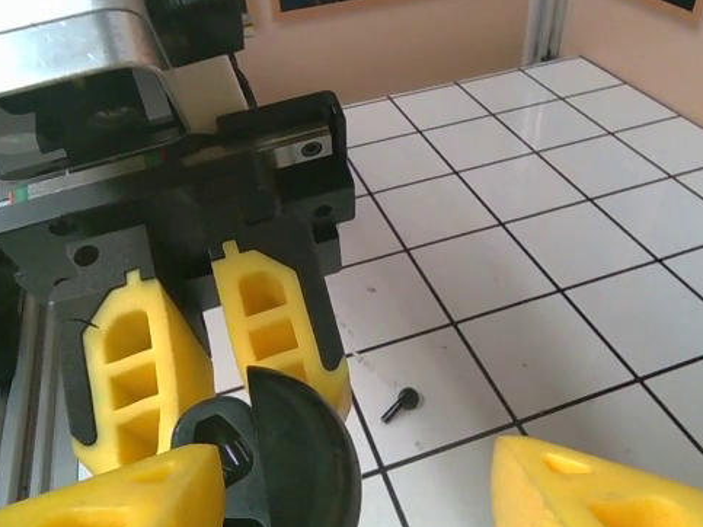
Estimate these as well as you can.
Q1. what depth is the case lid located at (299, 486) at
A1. 10.3 centimetres.

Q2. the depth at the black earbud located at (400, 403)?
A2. 41.1 centimetres.

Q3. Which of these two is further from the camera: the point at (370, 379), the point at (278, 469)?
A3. The point at (370, 379).

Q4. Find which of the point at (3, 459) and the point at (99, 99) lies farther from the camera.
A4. The point at (3, 459).

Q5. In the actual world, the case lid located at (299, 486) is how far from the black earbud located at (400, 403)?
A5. 31.7 centimetres.

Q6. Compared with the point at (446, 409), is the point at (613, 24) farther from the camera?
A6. Yep.

